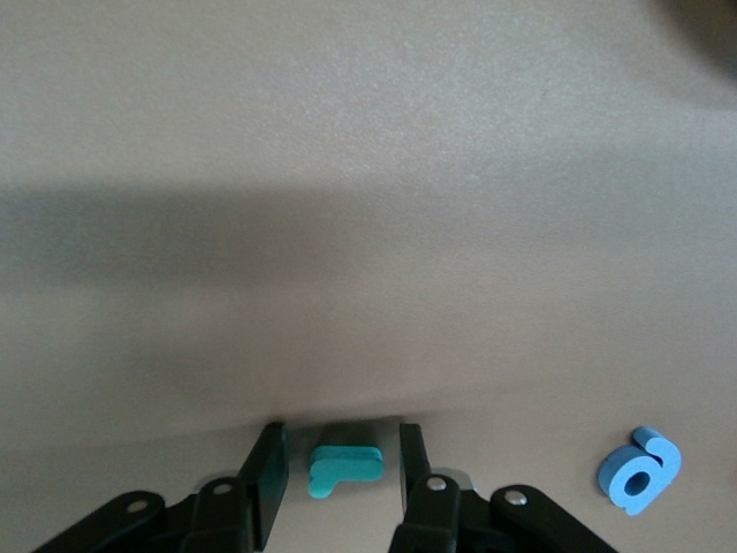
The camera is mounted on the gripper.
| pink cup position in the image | Not found. |
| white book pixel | Not in frame. |
